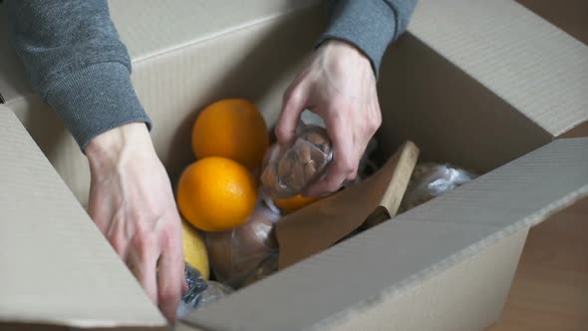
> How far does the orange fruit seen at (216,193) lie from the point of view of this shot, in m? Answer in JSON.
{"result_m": 0.995}
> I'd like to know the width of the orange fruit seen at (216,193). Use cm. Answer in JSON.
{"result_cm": 7.8}
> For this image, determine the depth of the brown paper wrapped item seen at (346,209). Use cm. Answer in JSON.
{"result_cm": 100.3}
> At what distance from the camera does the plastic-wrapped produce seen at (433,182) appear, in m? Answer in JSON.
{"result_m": 0.974}
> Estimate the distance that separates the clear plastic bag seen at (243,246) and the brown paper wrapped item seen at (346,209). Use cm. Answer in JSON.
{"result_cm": 11.6}
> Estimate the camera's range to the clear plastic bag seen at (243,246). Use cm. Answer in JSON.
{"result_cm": 103.5}
